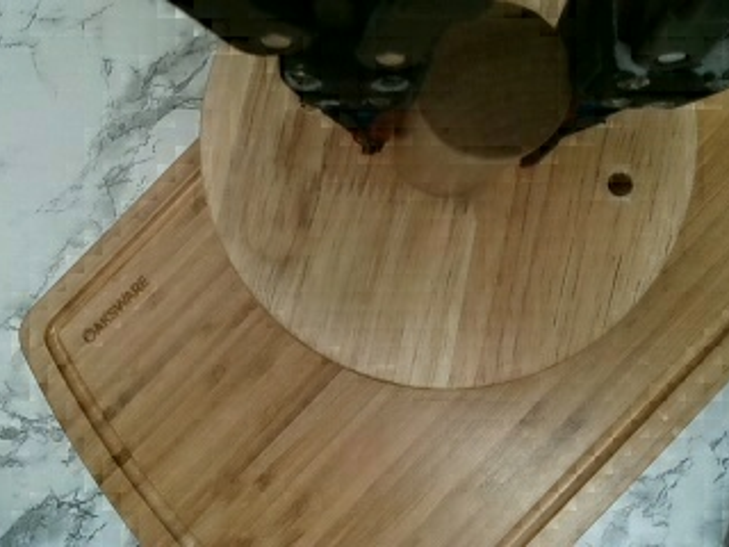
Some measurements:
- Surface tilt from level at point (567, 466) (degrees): 6
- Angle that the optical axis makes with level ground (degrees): 75
